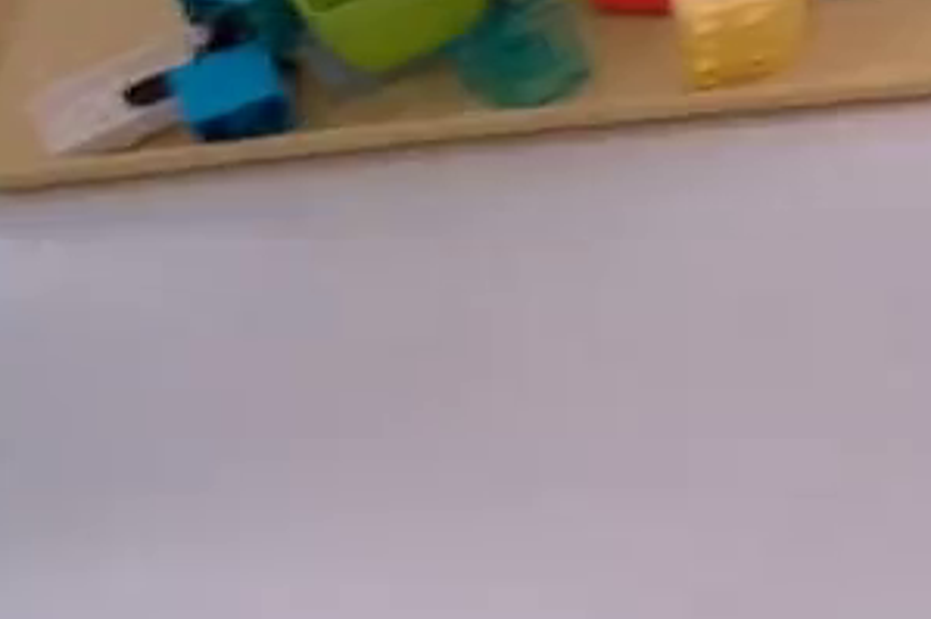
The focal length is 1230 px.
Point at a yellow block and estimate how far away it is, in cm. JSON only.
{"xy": [739, 13], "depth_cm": 39.1}
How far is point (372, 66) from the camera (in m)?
0.401
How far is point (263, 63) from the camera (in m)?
0.386
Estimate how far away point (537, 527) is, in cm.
32.7
